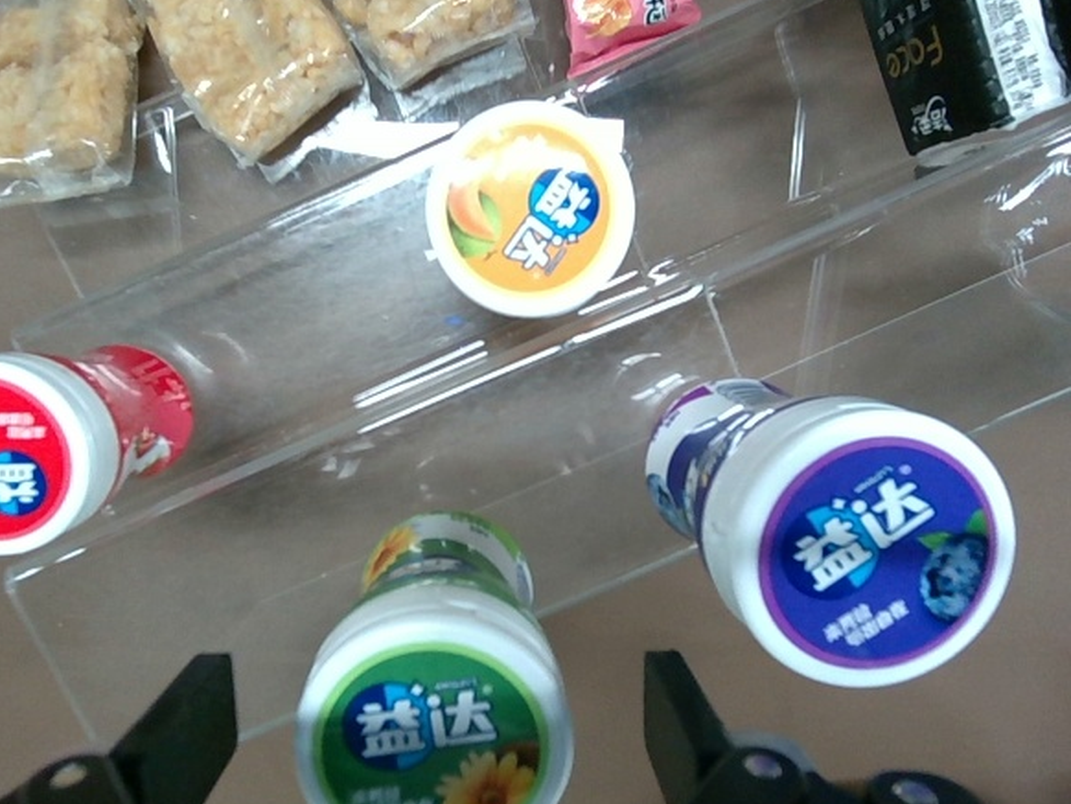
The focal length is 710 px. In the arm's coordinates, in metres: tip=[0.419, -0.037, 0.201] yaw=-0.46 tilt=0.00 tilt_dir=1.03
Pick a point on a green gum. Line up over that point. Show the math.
Green gum: pixel (435, 714)
Spot straight below the gripper: (445, 660)
Offset right in the image ≈ -0.001 m
Offset up in the image ≈ 0.000 m
Image right, in the arm's axes = (cos(yaw), sin(yaw)) = (cos(-0.46), sin(-0.46)) = (0.896, -0.444)
Image up, in the arm's axes = (-sin(yaw), cos(yaw)) = (0.444, 0.896)
Move = offset right × image right + offset up × image up = -0.001 × (0.896, -0.444) + 0.000 × (0.444, 0.896) = (-0.001, 0.000) m
Goal = tip + move = (0.419, -0.037) + (-0.001, 0.000) = (0.418, -0.037) m
Distance to move = √((-0.001)² + 0.000²) = 0.001 m
Lined up already (within 0.02 m)? 0.001 < 0.02, so yes
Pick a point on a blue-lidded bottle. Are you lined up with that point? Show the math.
Blue-lidded bottle: pixel (860, 541)
Spot straight below the gripper: (445, 660)
Offset right in the image ≈ 0.079 m
Offset up in the image ≈ 0.031 m
Image right, in the arm's axes = (cos(yaw), sin(yaw)) = (cos(-0.46), sin(-0.46)) = (0.896, -0.444)
Image up, in the arm's axes = (-sin(yaw), cos(yaw)) = (0.444, 0.896)
Move = offset right × image right + offset up × image up = 0.079 × (0.896, -0.444) + 0.031 × (0.444, 0.896) = (0.085, -0.007) m
Goal = tip + move = (0.419, -0.037) + (0.085, -0.007) = (0.504, -0.044) m
Distance to move = √(0.085² + (-0.007)²) = 0.085 m
Lined up (within 0.02 m)? 0.085 ≥ 0.02, so no
